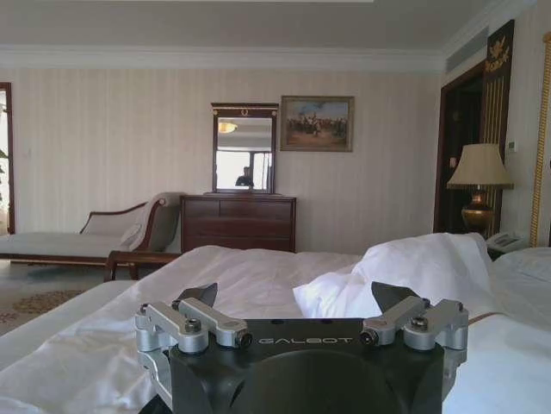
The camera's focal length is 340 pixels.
range to the point at (268, 41): 11.0 feet
range to the point at (205, 77): 11.8 feet
range to the point at (446, 102): 11.1 feet
range to the point at (80, 181): 12.1 feet
range to the point at (174, 167): 12.0 feet
range to the point at (294, 67): 11.7 feet
the point at (80, 181) → the point at (268, 41) length: 8.1 feet
depth of the point at (504, 15): 8.3 feet
